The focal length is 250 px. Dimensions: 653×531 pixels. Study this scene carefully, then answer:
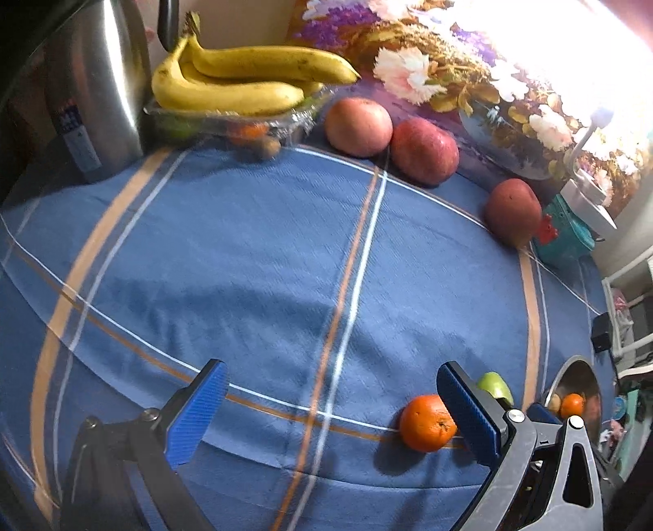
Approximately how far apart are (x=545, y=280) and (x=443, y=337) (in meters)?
0.22

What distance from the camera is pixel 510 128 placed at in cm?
20.5

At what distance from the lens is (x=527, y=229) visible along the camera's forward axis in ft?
0.69

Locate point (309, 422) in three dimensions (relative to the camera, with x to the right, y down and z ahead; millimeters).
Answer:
(-13, 83, 138)

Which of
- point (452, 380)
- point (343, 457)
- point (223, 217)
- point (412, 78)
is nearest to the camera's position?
point (452, 380)

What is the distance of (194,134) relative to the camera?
0.19 m

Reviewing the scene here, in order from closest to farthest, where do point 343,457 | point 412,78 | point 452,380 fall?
point 452,380
point 343,457
point 412,78

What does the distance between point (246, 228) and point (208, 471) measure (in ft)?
0.57

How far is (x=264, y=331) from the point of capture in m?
0.15

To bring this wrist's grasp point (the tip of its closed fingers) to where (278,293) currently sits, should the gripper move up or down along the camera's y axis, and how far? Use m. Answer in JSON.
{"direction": "up", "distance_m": 0.031}

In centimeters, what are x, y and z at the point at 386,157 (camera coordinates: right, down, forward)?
(6.3, -14.6, 25.0)

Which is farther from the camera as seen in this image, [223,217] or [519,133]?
[519,133]

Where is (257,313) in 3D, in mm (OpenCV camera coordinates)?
(-48, 17, 158)

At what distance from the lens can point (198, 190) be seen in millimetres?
185

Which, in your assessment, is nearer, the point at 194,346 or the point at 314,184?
the point at 194,346

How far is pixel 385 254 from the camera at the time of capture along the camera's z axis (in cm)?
19.7

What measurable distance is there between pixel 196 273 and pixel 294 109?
0.513 feet

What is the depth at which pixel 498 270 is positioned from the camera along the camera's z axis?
0.22 m

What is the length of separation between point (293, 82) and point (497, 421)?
0.28 m

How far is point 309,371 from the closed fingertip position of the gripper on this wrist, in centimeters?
3.0

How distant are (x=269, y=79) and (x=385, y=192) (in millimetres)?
164

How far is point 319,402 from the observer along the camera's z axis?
0.472 feet

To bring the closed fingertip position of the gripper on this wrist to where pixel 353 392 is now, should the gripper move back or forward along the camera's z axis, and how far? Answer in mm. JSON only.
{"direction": "forward", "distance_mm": 20}

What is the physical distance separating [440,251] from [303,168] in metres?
0.15

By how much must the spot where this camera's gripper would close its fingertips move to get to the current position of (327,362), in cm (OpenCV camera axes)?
(-0.1, 1.3, 2.5)

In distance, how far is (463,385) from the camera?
0.276 ft

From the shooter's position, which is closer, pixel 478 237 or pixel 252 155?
pixel 252 155
